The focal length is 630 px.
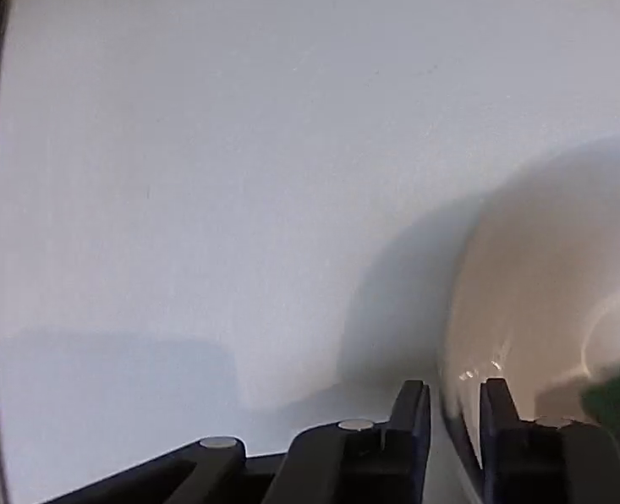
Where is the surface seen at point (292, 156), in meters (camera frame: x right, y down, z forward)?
(-0.008, -0.041, 0.273)

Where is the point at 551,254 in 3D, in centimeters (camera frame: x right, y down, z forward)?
(7.6, 0.1, 19.2)

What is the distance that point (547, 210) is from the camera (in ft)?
0.630

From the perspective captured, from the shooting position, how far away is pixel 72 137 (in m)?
0.288

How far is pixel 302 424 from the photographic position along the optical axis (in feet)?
0.702

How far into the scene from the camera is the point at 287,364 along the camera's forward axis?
0.226 meters

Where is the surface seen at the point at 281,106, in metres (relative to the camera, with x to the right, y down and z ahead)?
(-0.015, -0.066, 0.288)

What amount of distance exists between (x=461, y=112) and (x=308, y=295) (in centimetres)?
11.3

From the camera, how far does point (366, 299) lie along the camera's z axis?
23.6 centimetres

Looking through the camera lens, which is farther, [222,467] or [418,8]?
[418,8]

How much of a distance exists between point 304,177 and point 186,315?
0.076m

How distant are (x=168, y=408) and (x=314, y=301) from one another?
6.7 centimetres

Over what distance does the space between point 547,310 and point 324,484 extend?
13.1 cm

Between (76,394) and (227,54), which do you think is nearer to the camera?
(76,394)

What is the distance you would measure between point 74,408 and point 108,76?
16.8 centimetres

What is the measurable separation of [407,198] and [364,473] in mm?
173

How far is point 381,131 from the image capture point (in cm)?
27.7

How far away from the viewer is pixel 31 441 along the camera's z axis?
0.710 feet

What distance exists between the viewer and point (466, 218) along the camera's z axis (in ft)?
0.824

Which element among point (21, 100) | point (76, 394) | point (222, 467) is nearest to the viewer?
point (222, 467)

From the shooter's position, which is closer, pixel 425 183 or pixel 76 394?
pixel 76 394

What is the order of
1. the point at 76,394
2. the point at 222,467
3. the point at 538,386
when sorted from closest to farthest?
the point at 222,467, the point at 538,386, the point at 76,394

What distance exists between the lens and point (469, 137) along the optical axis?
272 mm
